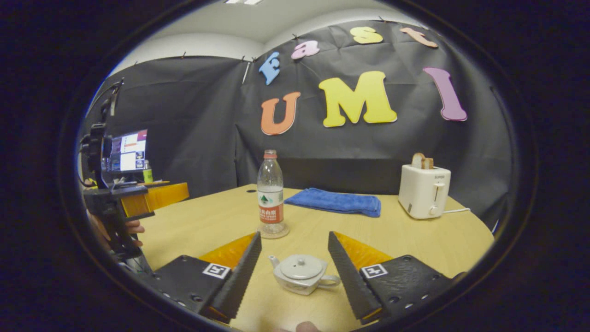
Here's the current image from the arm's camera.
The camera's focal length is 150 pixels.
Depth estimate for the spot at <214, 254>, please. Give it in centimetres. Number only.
8.5
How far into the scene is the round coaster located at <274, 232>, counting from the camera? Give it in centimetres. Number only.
33.7
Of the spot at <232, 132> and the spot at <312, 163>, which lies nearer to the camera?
spot at <312, 163>
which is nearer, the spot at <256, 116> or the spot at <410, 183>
spot at <410, 183>
